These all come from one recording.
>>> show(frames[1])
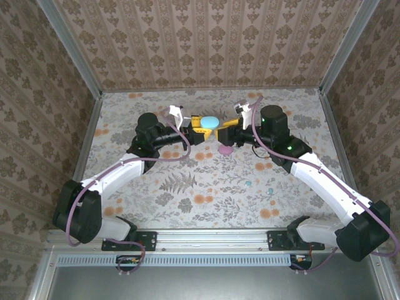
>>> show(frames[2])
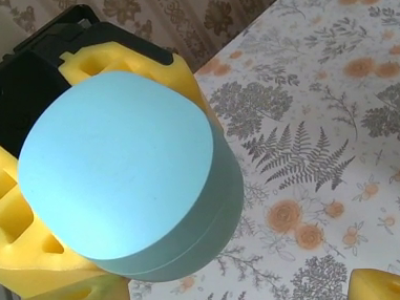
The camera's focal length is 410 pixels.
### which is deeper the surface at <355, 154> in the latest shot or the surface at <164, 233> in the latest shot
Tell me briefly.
The surface at <355, 154> in the latest shot, by depth.

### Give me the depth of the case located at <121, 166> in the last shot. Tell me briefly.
The camera is 8.4 centimeters from the case located at <121, 166> in the last shot.

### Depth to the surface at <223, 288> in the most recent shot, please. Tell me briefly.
Looks like 43.9 centimeters.

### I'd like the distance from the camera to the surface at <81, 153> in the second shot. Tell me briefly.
About 8.8 centimeters.

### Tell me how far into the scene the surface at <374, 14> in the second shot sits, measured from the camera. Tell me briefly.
Approximately 59.7 centimeters.

